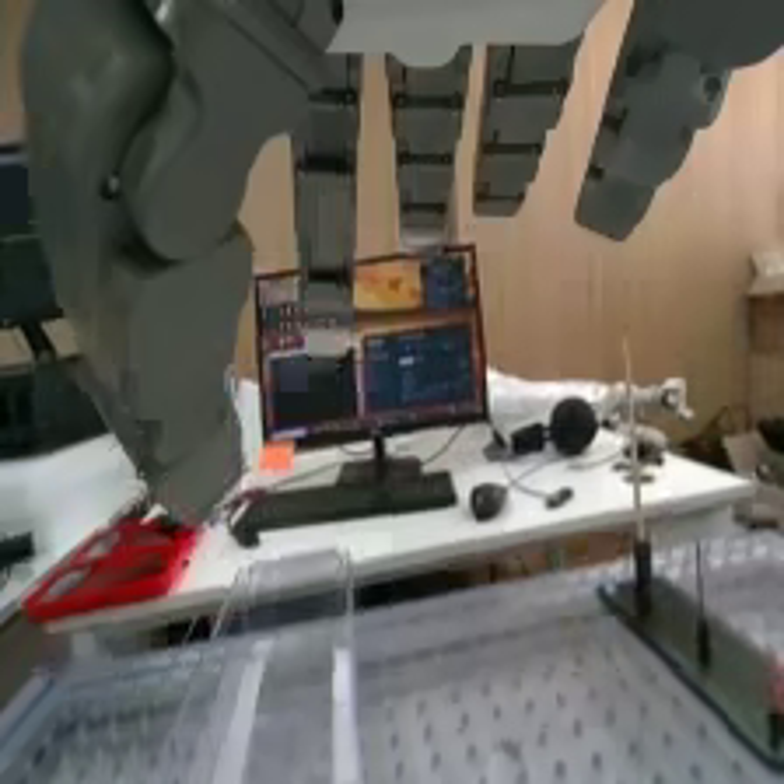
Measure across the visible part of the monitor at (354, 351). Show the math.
True size ≈ 50.9 cm
Edges: (261, 365), (480, 333)
Apparent size = sqrt((480 - 261)^2 + (365 - 333)^2) = 221 px
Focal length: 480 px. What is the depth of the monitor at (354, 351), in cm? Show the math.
Depth = focal length * true size / apparent size = 480 * 50.9 / 221 = 110.6 cm
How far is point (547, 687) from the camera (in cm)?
35.8
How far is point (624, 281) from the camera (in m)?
2.72
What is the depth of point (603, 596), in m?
0.45
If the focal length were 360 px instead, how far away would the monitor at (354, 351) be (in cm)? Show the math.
Depth = focal length * true size / apparent size = 360 * 50.9 / 221 = 82.9 cm
